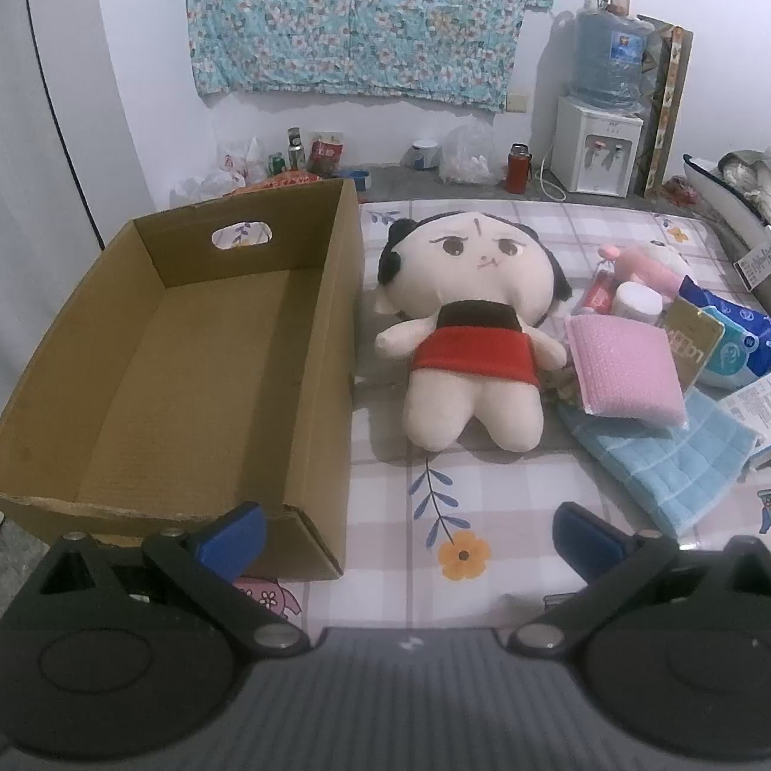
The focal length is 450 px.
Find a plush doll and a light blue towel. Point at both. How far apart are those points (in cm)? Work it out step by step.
Plush doll: pixel (476, 281), depth ≈ 32.7 cm
Light blue towel: pixel (675, 473), depth ≈ 29.9 cm
Difference in the image plane ≈ 21.4 cm
Depth difference = 32.7 - 29.9 = 2.8 cm
Straight-line distance = sqrt(difference in the image plane^2 + depth difference^2) = sqrt(21.4^2 + 2.8^2) = 21.6 cm
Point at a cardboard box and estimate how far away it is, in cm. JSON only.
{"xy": [188, 386], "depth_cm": 40.3}
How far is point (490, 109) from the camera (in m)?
1.487
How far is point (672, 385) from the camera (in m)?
0.312
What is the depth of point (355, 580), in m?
0.281
